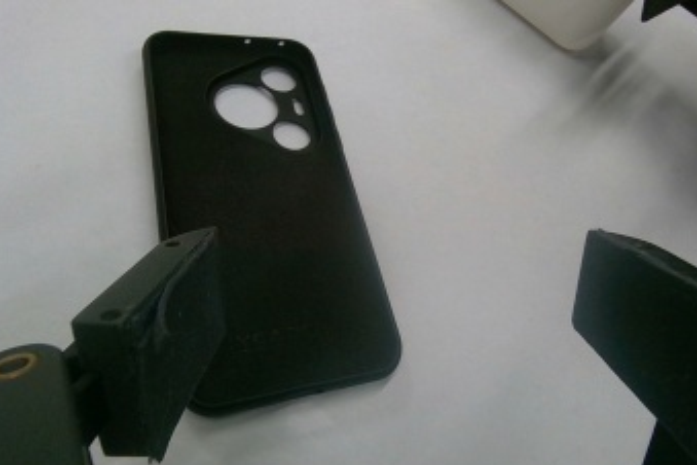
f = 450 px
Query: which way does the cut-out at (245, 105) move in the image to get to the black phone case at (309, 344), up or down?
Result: down
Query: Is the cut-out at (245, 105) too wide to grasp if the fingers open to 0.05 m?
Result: no
